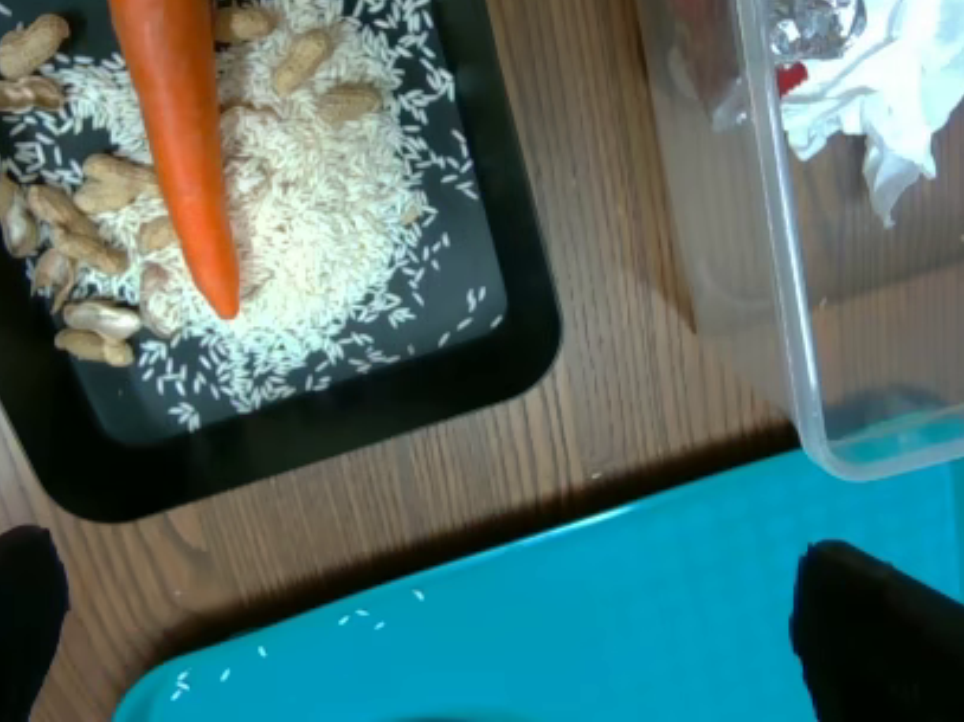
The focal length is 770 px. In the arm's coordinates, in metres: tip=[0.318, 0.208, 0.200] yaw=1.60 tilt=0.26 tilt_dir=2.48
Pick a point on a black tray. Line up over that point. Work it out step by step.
Black tray: pixel (121, 465)
Where the gripper would land: (340, 253)
Offset right in the picture: about -0.084 m
Offset up in the picture: about -0.081 m
Picture right, in the arm's axes = (cos(yaw), sin(yaw)) = (cos(1.60), sin(1.60)) = (-0.029, 1.000)
Picture up, in the arm's axes = (-sin(yaw), cos(yaw)) = (-1.000, -0.029)
Move = offset right * picture right + offset up * picture up = -0.084 * (-0.029, 1.000) + (-0.081) * (-1.000, -0.029) = (0.083, -0.082) m
Goal = tip + move = (0.318, 0.208) + (0.083, -0.082) = (0.401, 0.126) m
Distance to move = sqrt(0.083^2 + (-0.082)^2) = 0.117 m
Already lined up (within 0.02 m)? 0.117 >= 0.02, so no
